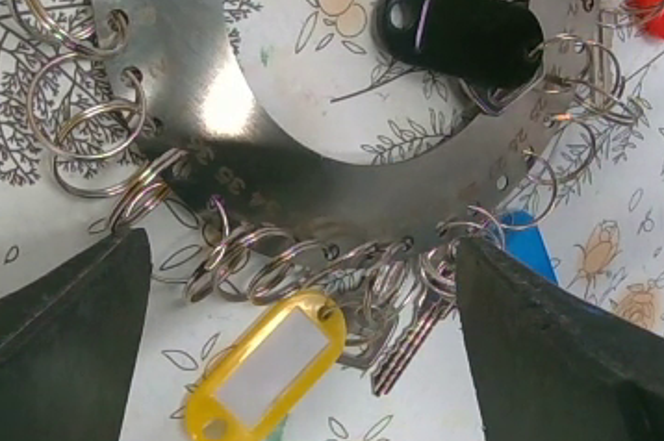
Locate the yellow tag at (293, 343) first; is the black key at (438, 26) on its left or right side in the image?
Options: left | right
right
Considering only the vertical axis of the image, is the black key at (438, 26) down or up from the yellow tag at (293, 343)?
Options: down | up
up
